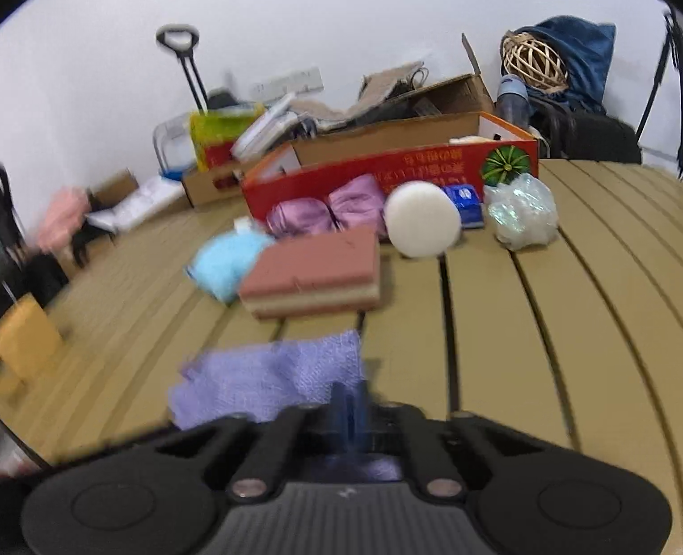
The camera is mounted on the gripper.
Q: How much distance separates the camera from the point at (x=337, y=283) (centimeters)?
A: 22.3 centimeters
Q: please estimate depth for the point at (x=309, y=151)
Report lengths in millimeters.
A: 545 millimeters
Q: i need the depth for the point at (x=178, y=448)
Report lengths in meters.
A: 0.068 meters
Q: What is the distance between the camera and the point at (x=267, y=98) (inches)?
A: 40.8 inches
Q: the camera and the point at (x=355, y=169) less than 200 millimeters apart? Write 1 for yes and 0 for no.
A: 0
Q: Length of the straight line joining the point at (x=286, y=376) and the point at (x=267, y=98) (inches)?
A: 44.9 inches
